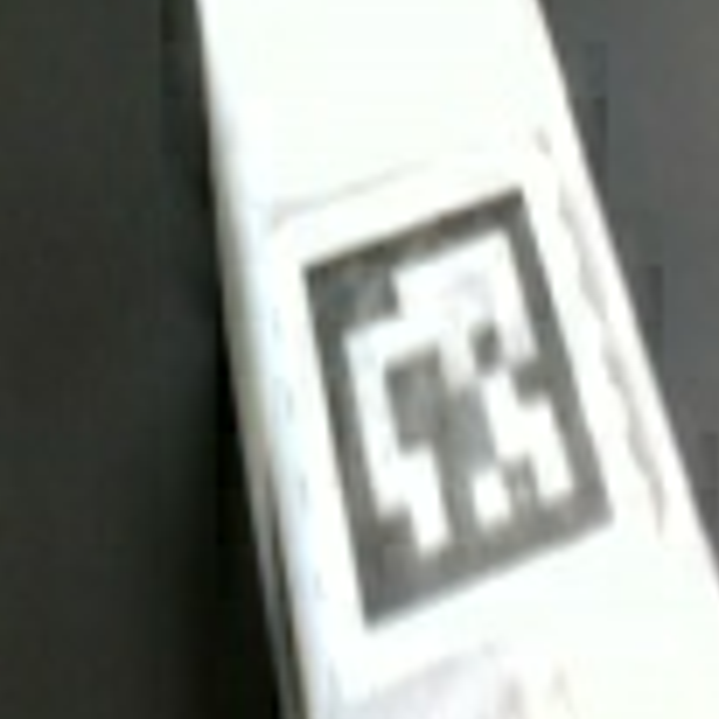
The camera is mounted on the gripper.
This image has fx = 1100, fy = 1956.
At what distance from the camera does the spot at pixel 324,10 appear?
From where the picture was taken, the spot at pixel 324,10 is about 10.0 centimetres away.

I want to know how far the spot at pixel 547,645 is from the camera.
The camera depth at the spot at pixel 547,645 is 7.8 centimetres.

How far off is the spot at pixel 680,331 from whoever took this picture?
The spot at pixel 680,331 sits 12.5 centimetres from the camera.

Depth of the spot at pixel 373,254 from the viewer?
The camera depth at the spot at pixel 373,254 is 9.0 centimetres.

